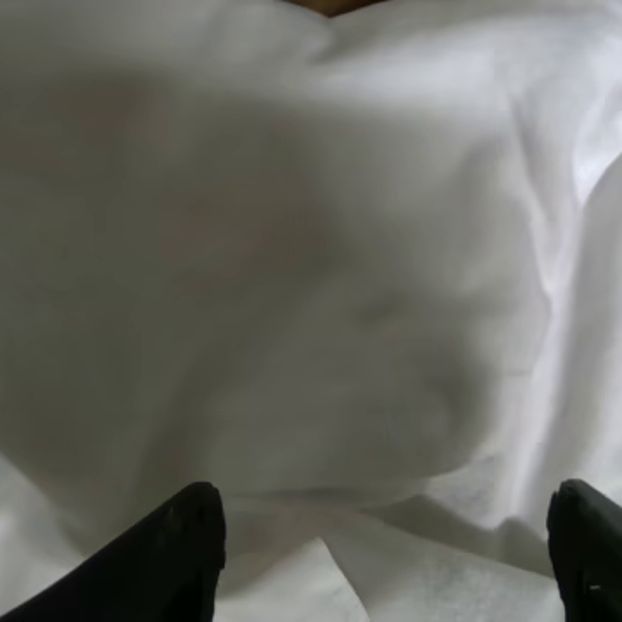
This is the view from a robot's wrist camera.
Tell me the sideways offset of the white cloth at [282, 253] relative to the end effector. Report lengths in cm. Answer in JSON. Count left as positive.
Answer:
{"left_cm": 2.3}
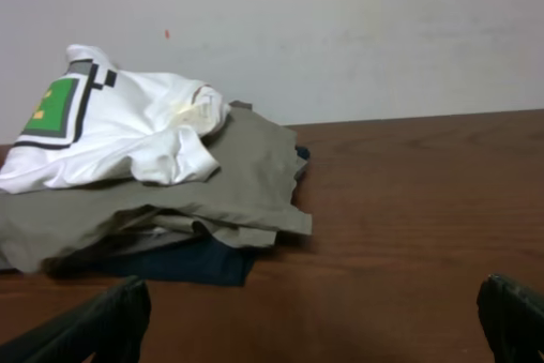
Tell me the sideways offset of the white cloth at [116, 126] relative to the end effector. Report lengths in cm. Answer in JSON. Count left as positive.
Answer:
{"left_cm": 19.9}
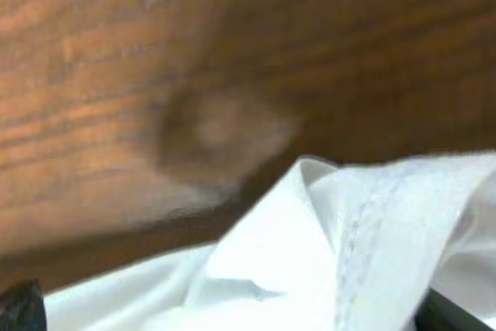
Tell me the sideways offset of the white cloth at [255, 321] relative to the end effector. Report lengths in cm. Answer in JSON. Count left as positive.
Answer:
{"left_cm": -1.1}
